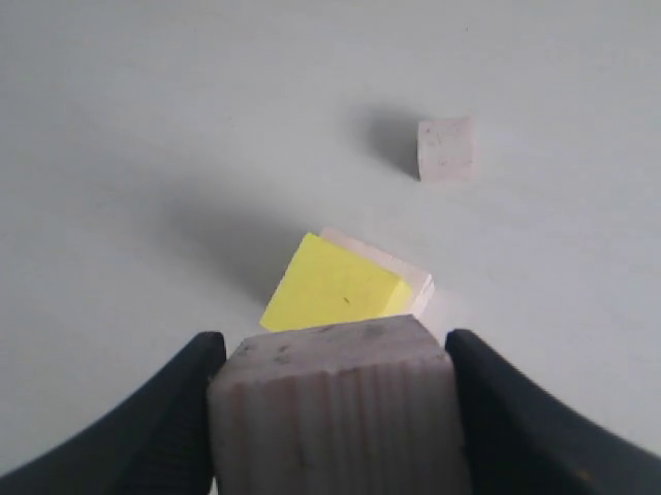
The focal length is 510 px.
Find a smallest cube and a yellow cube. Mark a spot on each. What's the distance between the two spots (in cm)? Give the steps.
Smallest cube: at (446, 138), depth ~ 38.9 cm
Yellow cube: at (328, 286), depth ~ 28.1 cm
Gap in the image plane ~ 13.5 cm
Depth gap = 38.9 - 28.1 = 10.8 cm
Total distance = sqrt(gap in the image plane**2 + depth gap**2) = sqrt(13.5**2 + 10.8**2) = 17.3 cm
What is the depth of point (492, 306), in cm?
39.0
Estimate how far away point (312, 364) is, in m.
0.102
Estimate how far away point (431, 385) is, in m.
0.097
